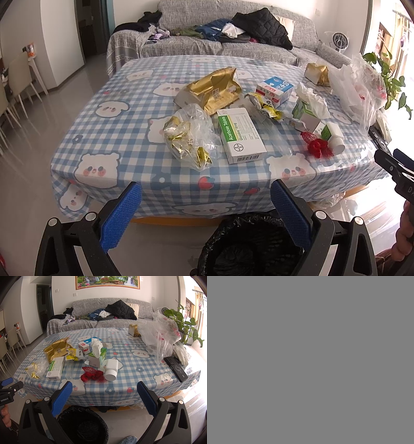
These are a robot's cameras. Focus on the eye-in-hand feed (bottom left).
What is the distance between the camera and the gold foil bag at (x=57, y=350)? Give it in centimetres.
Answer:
35.3 cm
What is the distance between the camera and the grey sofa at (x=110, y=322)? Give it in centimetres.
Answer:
109.7 cm
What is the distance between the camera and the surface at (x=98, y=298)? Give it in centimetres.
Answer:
138.4 cm
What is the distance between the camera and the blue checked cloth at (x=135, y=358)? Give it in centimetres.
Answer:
34.2 cm
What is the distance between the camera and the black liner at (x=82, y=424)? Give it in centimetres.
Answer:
42.0 cm
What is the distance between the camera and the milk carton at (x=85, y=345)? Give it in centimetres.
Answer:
36.0 cm
